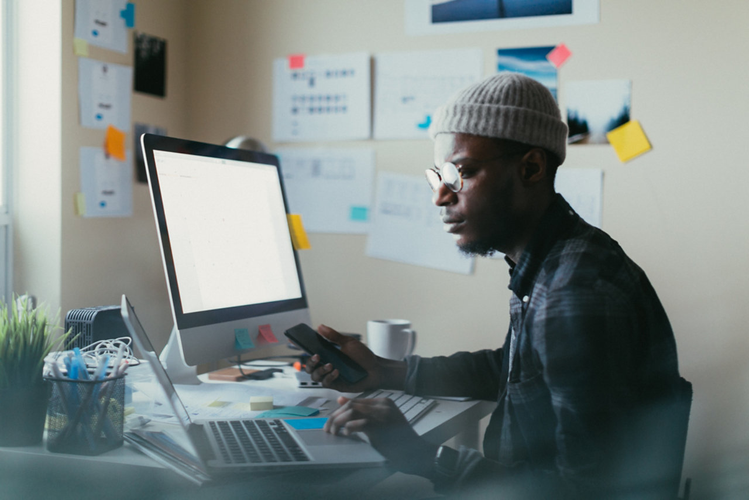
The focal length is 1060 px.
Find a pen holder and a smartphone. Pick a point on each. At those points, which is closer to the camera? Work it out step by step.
Pen holder: pixel (85, 415), depth ≈ 140.3 cm
Smartphone: pixel (326, 352), depth ≈ 174.5 cm
Compare the depths: 140.3 < 174.5
Answer: pen holder
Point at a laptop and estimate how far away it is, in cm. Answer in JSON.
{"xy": [251, 432], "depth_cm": 146.2}
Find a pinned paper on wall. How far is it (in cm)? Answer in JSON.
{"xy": [419, 88], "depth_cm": 239.8}
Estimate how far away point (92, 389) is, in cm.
140.4
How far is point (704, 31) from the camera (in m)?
2.179
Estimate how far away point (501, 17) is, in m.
2.315
